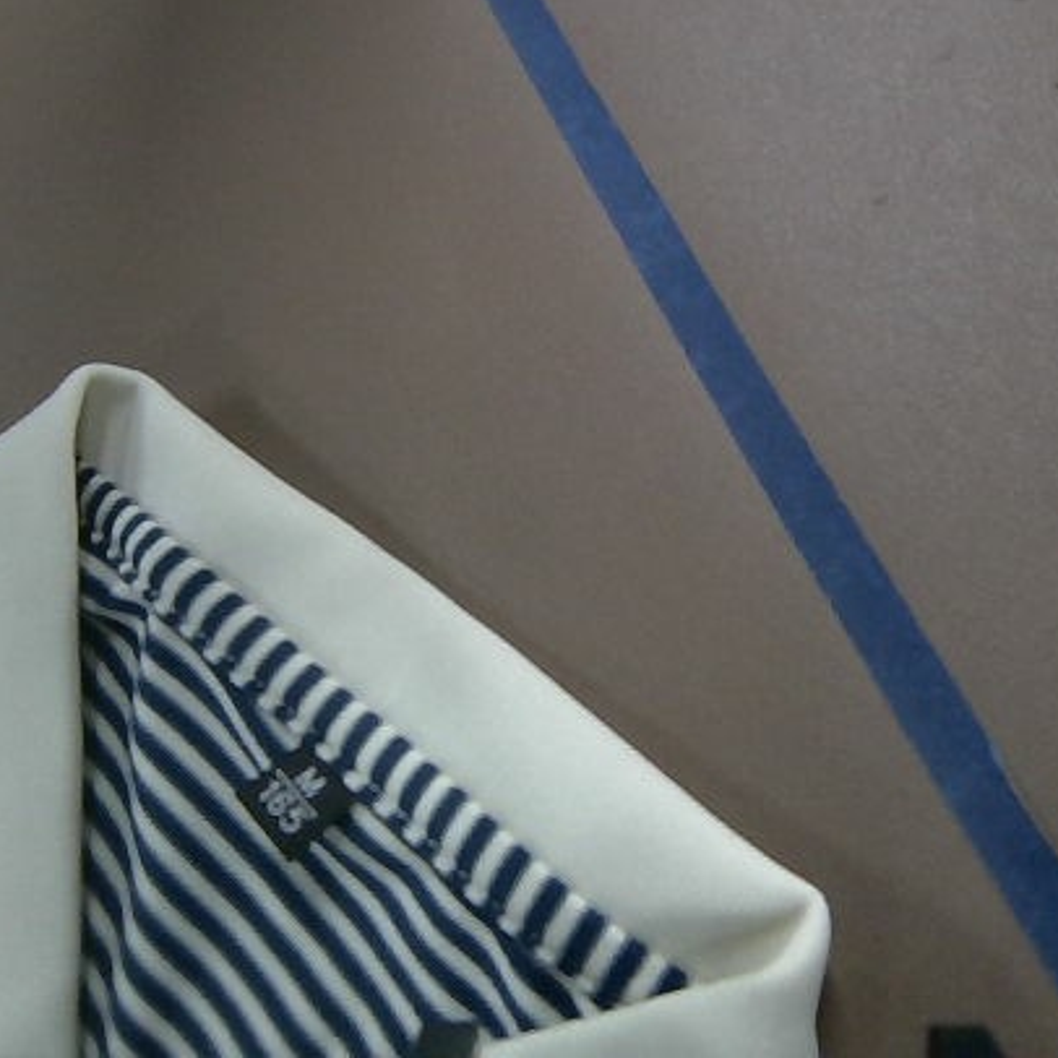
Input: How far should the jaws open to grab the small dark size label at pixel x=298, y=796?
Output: I'd put it at 1.3 centimeters.
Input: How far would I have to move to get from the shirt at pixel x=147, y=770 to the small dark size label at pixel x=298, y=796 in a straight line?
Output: I'd say 2.7 centimeters.
